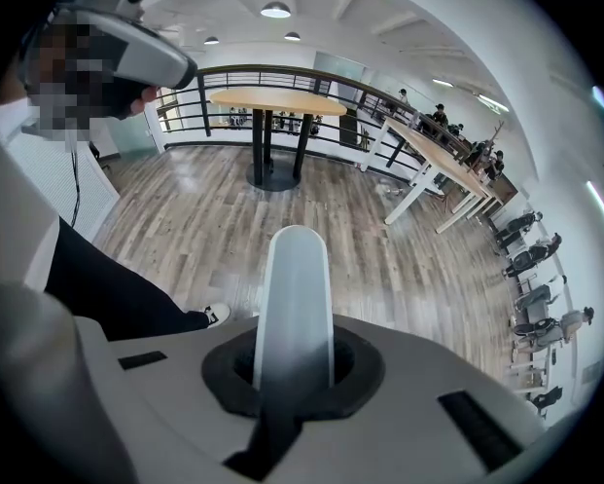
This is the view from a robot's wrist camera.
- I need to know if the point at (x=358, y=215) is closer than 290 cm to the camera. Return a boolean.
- true
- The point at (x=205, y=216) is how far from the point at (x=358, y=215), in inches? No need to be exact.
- approx. 52 in
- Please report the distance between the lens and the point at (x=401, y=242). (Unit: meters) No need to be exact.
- approx. 1.26 m
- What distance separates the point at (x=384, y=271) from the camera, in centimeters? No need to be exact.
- approx. 107 cm
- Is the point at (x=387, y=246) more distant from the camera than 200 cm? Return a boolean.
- false
